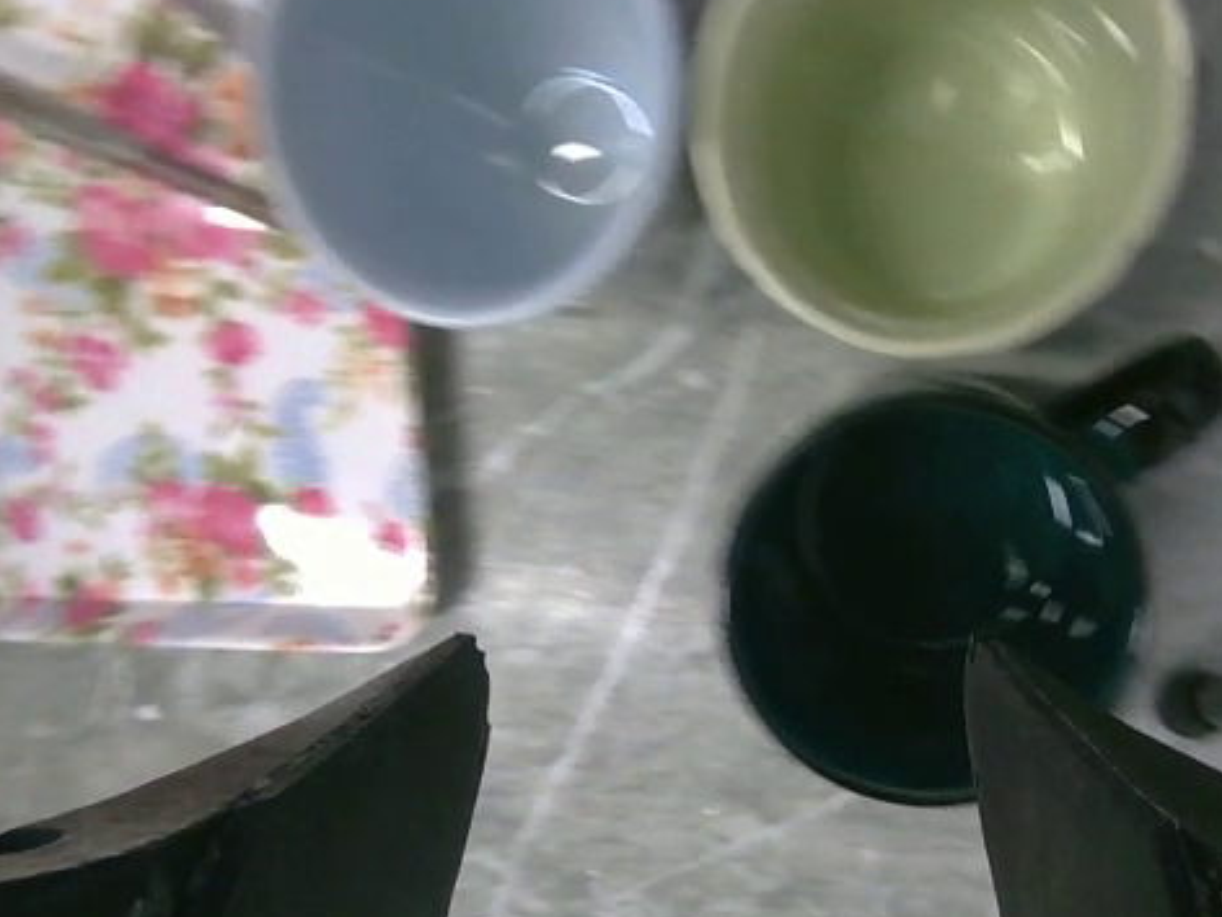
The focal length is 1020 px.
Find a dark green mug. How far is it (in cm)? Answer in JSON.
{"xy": [951, 514], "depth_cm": 27.9}
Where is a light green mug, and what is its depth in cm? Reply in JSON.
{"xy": [943, 104], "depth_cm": 26.2}
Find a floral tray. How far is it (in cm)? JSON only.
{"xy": [166, 433], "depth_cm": 32.1}
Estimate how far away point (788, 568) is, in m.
0.27
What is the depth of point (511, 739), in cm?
33.1
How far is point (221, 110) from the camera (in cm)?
29.2
